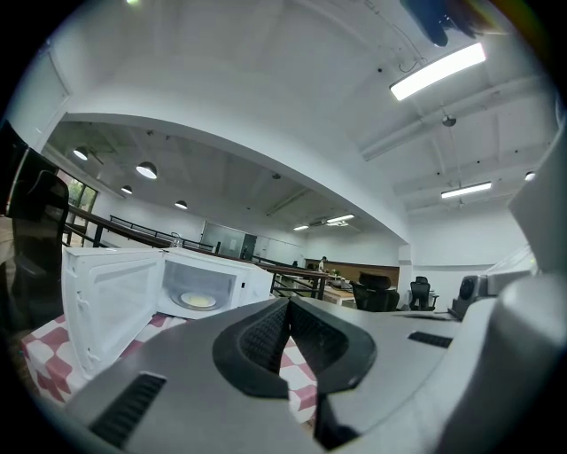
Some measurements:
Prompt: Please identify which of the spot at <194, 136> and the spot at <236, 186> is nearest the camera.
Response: The spot at <194, 136>.

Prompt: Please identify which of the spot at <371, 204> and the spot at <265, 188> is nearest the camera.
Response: The spot at <371, 204>.

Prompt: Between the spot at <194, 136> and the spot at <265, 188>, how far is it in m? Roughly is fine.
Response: 3.2 m.

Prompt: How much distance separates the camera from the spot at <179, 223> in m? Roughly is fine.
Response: 4.4 m.

